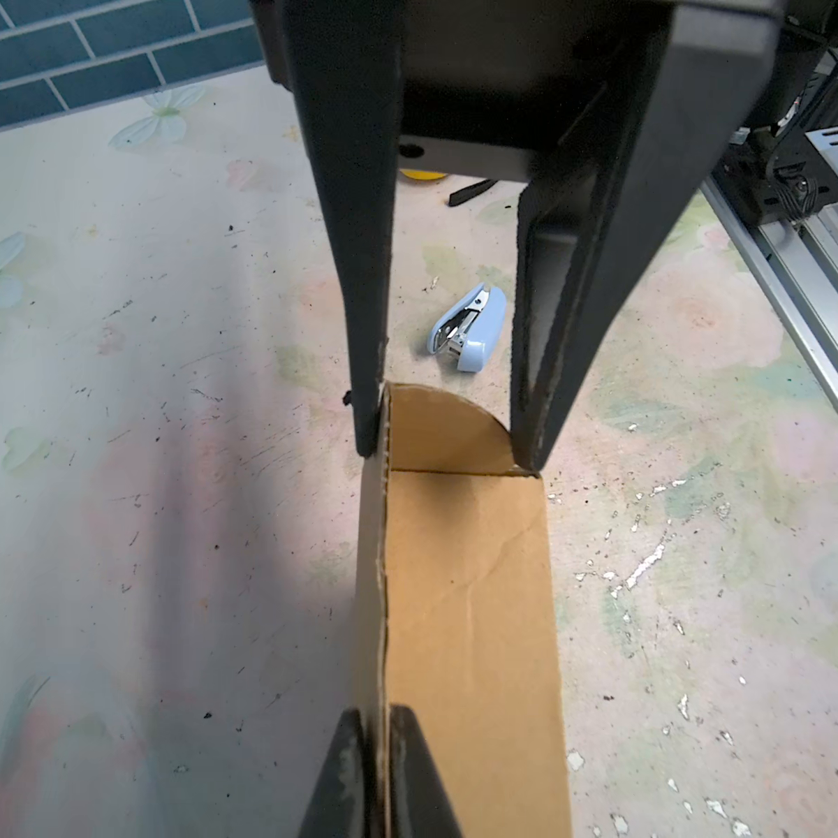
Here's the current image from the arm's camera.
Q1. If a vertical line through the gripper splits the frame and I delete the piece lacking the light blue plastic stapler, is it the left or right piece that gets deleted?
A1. left

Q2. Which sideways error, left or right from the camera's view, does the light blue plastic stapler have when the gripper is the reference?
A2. right

